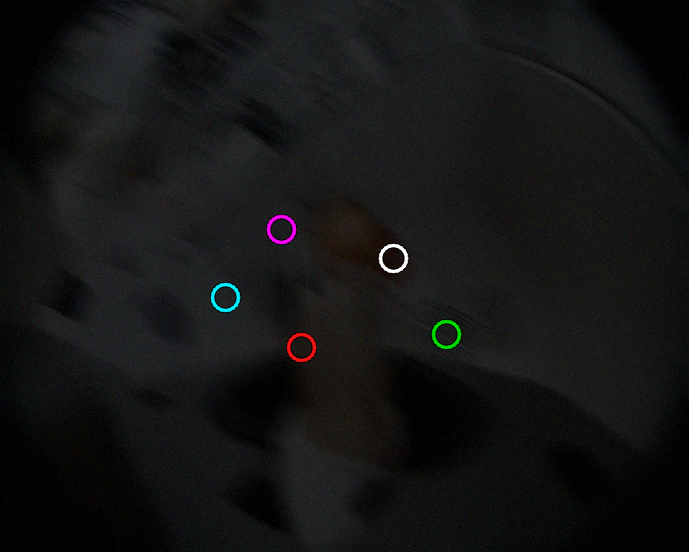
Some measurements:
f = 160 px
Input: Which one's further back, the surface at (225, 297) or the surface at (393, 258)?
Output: surface at (225, 297)
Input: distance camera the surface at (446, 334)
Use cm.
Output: 18.3
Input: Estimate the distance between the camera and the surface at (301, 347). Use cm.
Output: 8.0
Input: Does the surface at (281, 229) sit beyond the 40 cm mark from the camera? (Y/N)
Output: N
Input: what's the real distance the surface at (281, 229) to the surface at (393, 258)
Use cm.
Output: 14.2
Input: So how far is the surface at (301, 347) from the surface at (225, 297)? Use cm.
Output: 21.6
